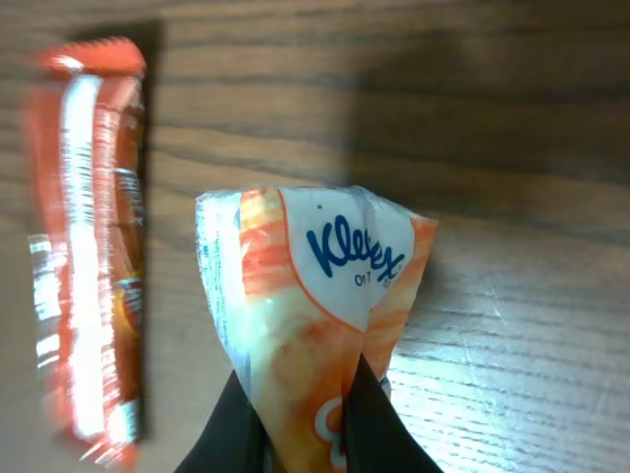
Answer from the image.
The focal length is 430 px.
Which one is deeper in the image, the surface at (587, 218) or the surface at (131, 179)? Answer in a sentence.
That would be the surface at (131, 179).
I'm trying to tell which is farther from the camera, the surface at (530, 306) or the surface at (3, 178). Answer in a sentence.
The surface at (3, 178), it's more distant.
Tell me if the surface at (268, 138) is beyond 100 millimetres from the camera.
yes
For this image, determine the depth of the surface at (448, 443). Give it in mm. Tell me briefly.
Estimated at 140 millimetres.
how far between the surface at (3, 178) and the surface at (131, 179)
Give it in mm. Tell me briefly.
Best guess: 89 millimetres.
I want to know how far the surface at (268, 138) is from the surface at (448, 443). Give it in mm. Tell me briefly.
115 millimetres
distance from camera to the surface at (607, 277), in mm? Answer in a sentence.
It's about 115 millimetres away.
